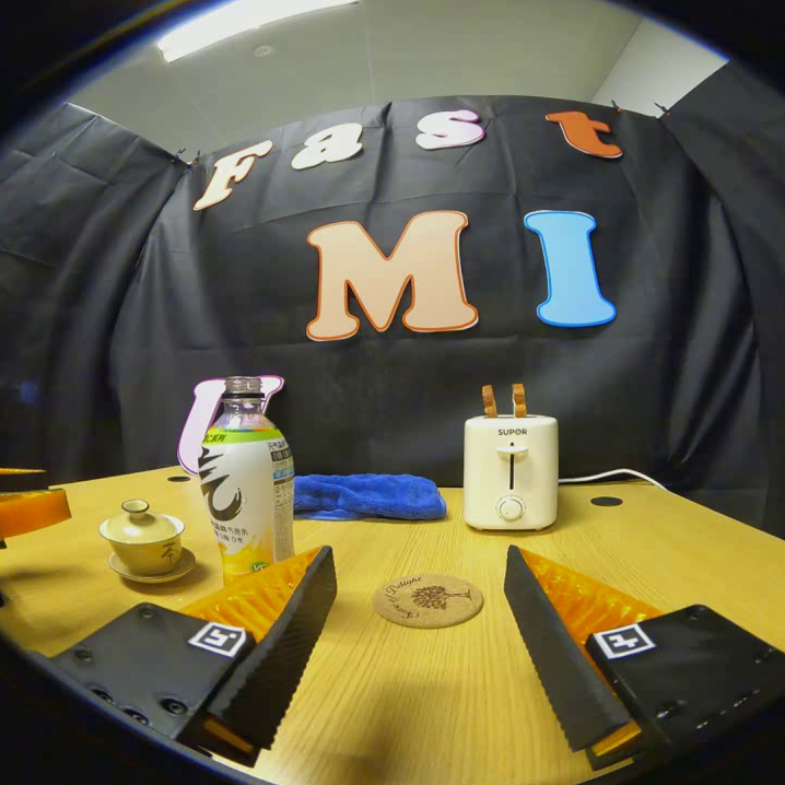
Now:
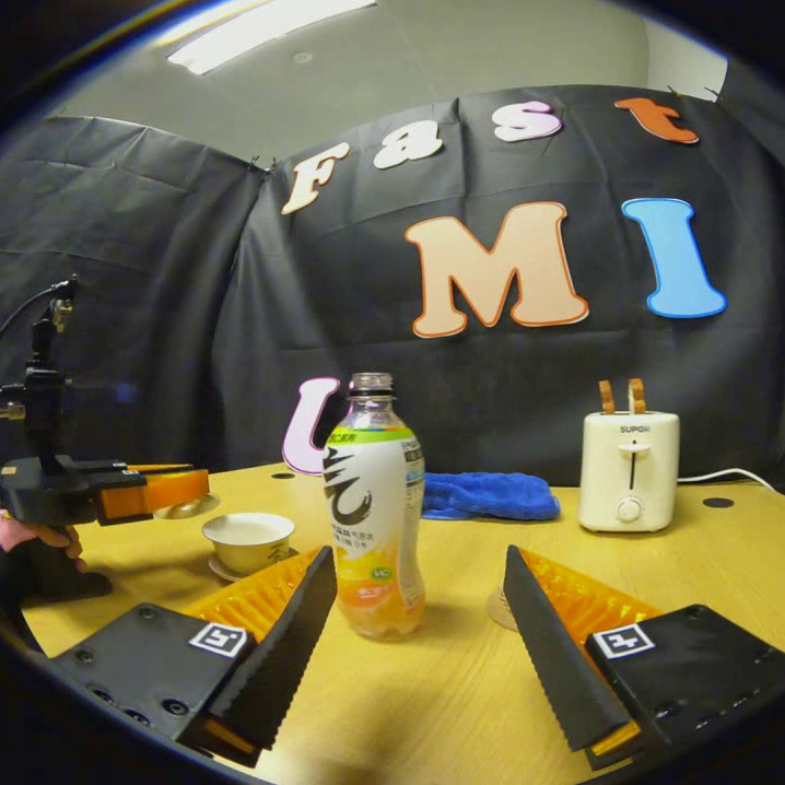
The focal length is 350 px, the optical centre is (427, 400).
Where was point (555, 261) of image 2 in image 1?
[451, 269]
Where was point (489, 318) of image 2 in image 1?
[381, 323]
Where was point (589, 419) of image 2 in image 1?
[470, 422]
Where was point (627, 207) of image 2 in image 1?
[529, 218]
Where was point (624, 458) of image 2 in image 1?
[503, 459]
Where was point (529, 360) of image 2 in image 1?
[418, 364]
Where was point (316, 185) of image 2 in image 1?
[232, 182]
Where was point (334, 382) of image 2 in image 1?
[227, 383]
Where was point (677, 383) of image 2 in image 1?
[562, 388]
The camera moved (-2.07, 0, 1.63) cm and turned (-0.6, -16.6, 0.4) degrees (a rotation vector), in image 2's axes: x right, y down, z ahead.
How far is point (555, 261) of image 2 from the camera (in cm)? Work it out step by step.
Same point in image 1: (451, 269)
Lens distortion: too large to triangulate
Estimated depth ≈ 63.9 cm
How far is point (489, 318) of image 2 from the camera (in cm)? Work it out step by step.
Same point in image 1: (381, 323)
Lens distortion: too large to triangulate
Estimated depth ≈ 71.5 cm
